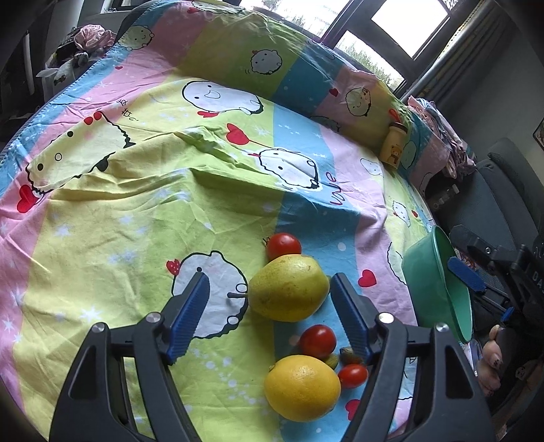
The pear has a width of 6 centimeters.
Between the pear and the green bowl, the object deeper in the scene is the green bowl.
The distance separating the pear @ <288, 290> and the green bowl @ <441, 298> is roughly 19 centimeters.
